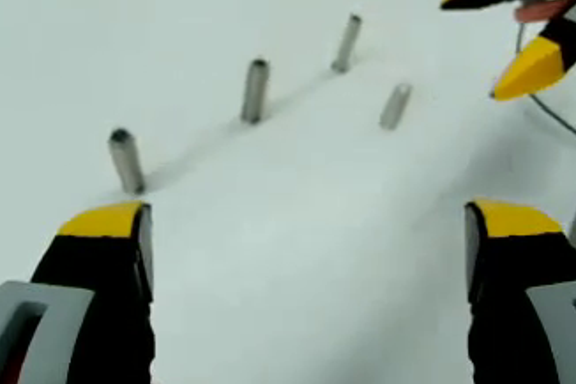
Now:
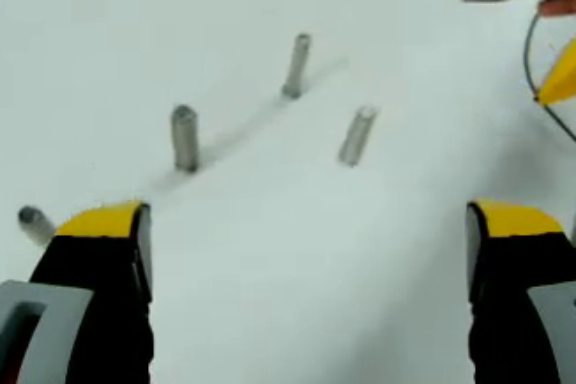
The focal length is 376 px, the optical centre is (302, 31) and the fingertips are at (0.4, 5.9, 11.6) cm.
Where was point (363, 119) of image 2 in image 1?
[400, 94]
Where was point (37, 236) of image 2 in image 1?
[124, 160]
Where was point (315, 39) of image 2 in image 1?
[364, 23]
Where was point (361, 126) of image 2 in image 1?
[398, 100]
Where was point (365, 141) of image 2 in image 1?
[402, 112]
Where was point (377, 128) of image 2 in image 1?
[412, 102]
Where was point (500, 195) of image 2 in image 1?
[505, 191]
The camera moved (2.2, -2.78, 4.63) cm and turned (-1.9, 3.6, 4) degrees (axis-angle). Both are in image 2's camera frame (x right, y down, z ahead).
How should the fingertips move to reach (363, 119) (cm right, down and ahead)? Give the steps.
In image 1: (400, 94)
Lens distortion: small
Corrected for the turn = (400, 94) rotated by (1.9, -3.6, -4) degrees = (378, 74)
Parallax in y = 74 - 119 = -45 px
Pixels from centre = 74 - 31 = 43 px
Depth = (focal length · move down - pixels from centre · move ahead) / parallax = (376 · (-2.78) - 43 · 4.63) / (-45) = (-1045.28 - 199.09) / (-45) = -1244.37 / (-45) = 27.7 cm
Right of the camera ≈ 4.6 cm
Down from the camera ≈ 6.7 cm
From the fingertips = (right, down, depth) - fingertips = (4.6, 6.7, 27.7) - (0.4, 5.9, 11.6) = (4.2, 0.8, 16.1) cm
Between the fingers? no
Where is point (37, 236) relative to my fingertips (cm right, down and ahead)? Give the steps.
In image 1: (124, 160)
Lens distortion: too large to triangulate
Depth ≈ 12.8 cm
Right of the camera ≈ -12.8 cm
Down from the camera ≈ 9.9 cm
From the fingertips = (right, down, depth) - fingertips = (-12.8, 9.9, 12.8) - (0.4, 5.9, 11.6) = (-13.2, 4.0, 1.2) cm
Between the fingers? no
